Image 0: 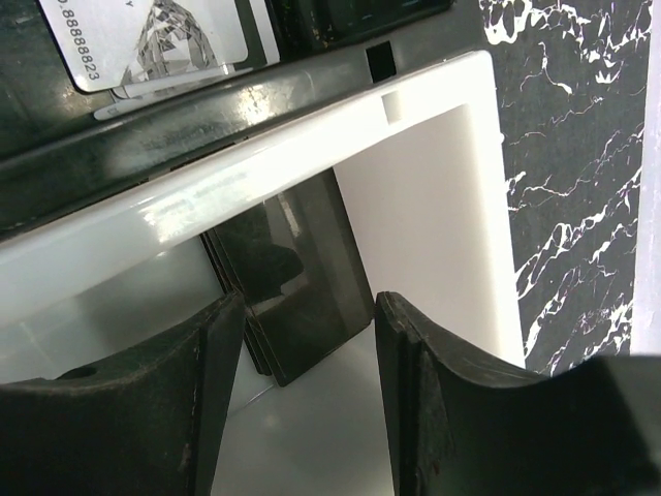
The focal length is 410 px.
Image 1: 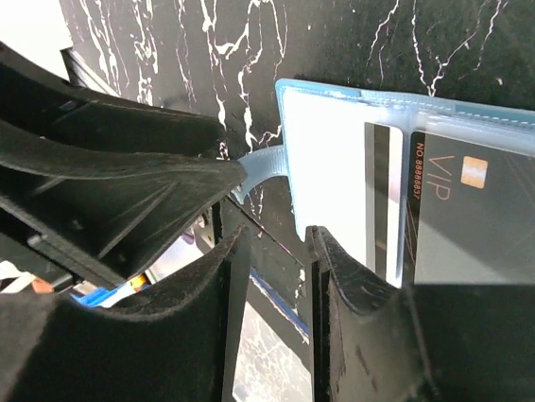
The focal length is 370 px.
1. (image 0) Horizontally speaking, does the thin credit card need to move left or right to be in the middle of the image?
right
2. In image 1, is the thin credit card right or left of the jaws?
right
